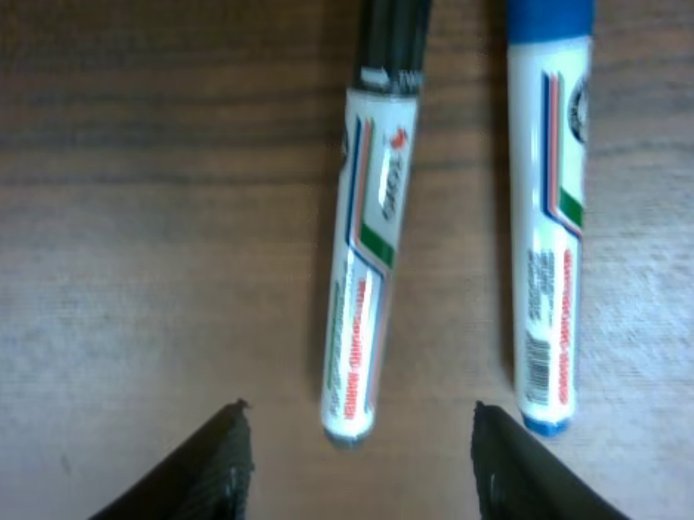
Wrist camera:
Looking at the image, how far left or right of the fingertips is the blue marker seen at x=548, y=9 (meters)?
0.034 metres right, roughly.
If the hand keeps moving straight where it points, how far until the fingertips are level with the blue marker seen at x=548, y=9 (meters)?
0.026 metres from the fingertips.
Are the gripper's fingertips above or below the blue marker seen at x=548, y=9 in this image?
In the image, the gripper's fingertips are below the blue marker seen at x=548, y=9.
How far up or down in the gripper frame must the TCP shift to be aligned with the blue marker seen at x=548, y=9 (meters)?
Estimate: 0.075 metres up.
